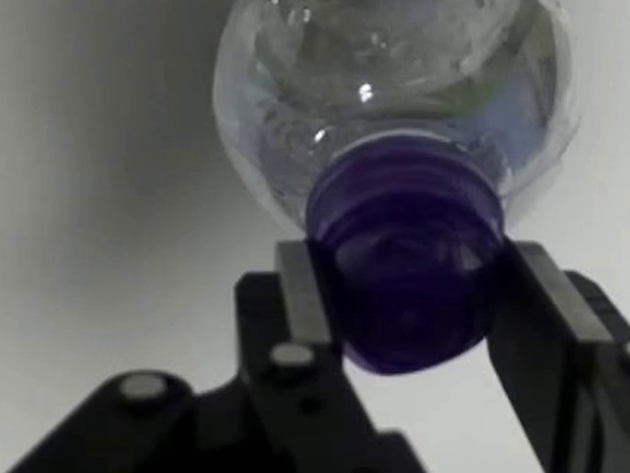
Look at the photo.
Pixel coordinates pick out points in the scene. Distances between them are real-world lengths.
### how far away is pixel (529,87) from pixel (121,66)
251 millimetres or so.

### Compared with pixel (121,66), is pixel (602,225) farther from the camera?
Yes

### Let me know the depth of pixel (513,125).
Estimated at 196 millimetres.

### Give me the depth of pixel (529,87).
Its depth is about 197 millimetres.

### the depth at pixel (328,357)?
Estimated at 131 millimetres.

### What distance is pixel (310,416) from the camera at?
117 millimetres, roughly.

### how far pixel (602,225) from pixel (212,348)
I'd say 188 millimetres.

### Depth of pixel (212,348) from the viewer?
Estimated at 517 millimetres.

